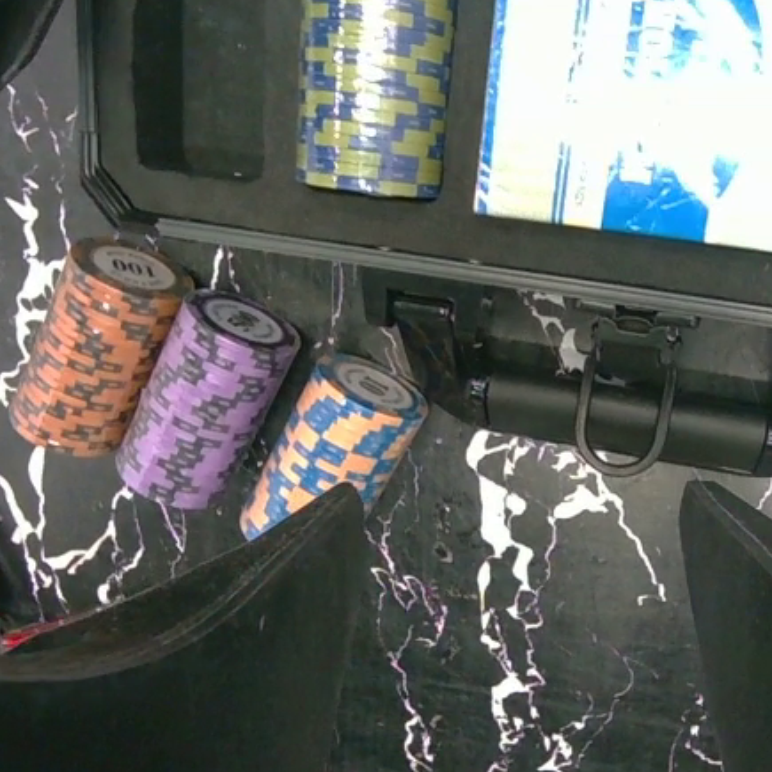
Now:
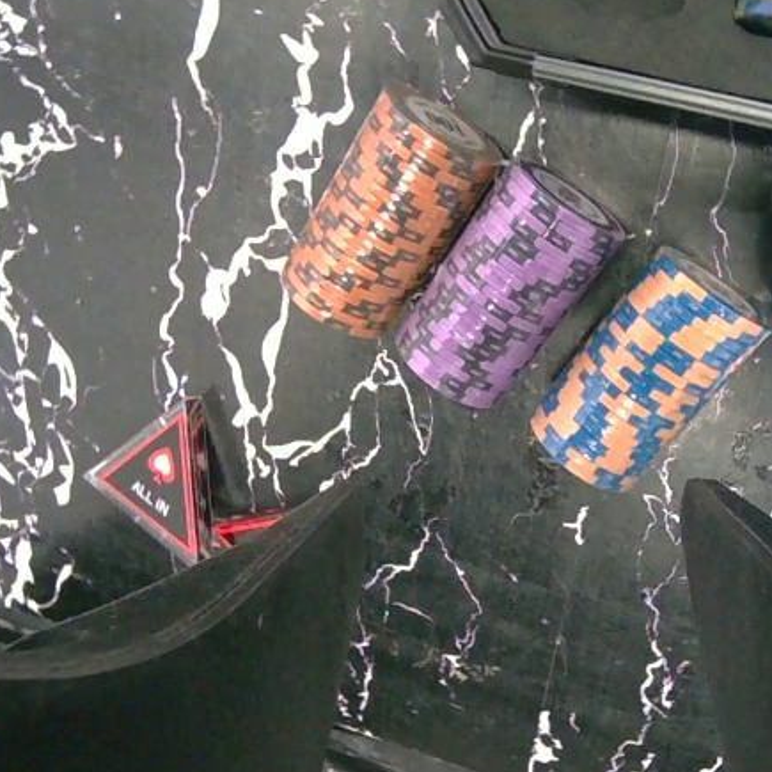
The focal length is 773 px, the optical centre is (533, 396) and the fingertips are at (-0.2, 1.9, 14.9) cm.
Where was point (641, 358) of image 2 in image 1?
[304, 455]
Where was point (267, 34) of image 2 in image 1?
out of view
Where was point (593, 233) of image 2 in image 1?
[252, 352]
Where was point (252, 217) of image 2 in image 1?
[3, 355]
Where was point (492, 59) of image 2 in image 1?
[126, 224]
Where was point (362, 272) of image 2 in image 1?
[71, 401]
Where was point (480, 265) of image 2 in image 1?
[164, 388]
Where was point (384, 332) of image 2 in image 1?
[112, 450]
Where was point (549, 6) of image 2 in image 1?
[164, 180]
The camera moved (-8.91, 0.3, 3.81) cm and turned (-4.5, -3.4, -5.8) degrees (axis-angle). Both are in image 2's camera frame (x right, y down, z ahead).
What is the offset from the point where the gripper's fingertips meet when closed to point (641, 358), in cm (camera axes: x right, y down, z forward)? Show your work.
In image 1: (304, 455)
Lens distortion: small
Without the rotation = (304, 455) rotated by (4.5, 3.4, 5.8) degrees = (352, 373)
Parallax in x = 352 - 641 = -289 px
Pixels from centre = 352 - 533 = -181 px
Depth = (focal length × move right - pixels from centre × move ahead) / parallax = (773 × (-8.91) - (-181) × 3.81) / (-289) = (-6887.43 - (-689.61)) / (-289) = -6197.82 / (-289) = 21.4 cm
Right of the camera = (x - centre x) × depth / focal length = (641 - 533) × 21.4 / 773 = 3.0 cm
Down from the camera = (y - centre y) × depth / focal length = (358 - 396) × 21.4 / 773 = -1.1 cm
Offset = (right, down, depth) - fingertips = (3.0, -1.1, 21.4) - (-0.2, 1.9, 14.9) = (3.2, -3.0, 6.5) cm
Would closing now pinch that exact spot? no
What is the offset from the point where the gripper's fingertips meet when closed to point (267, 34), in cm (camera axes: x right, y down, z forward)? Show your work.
In image 1: out of view, so can't triangulate
Estimated depth ≈ 25.3 cm
Right of the camera ≈ -8.8 cm
Down from the camera ≈ -12.0 cm
Offset = (right, down, depth) - fingertips = (-8.8, -12.0, 25.3) - (-0.2, 1.9, 14.9) = (-8.6, -13.9, 10.4) cm
Would closing now pinch that exact spot? no
